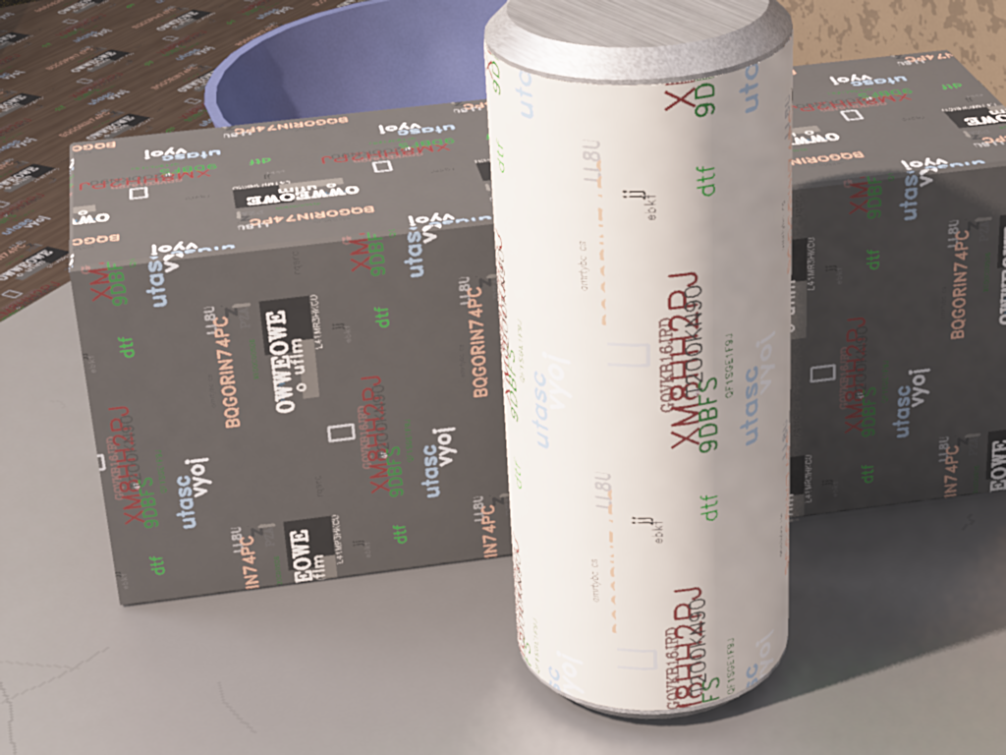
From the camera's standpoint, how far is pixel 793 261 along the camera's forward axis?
1.543 ft

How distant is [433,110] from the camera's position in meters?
0.510

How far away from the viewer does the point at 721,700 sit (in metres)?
0.434

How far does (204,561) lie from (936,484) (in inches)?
6.24

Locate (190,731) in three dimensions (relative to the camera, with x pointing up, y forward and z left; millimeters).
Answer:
(-68, 442, 60)

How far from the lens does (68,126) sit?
8.333 feet

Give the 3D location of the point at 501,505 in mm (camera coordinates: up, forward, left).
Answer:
(-27, 485, 0)

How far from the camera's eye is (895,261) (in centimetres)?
47.4

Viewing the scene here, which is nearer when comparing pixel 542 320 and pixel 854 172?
pixel 542 320

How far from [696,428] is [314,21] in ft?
0.963

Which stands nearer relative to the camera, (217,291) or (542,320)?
(542,320)

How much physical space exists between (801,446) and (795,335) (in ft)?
0.088

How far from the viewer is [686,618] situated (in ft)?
1.388

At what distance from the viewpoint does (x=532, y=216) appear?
0.394m

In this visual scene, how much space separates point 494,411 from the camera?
1.558 feet

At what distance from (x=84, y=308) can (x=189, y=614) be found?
2.79 inches

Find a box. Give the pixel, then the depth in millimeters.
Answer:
(373, 332), 462 millimeters
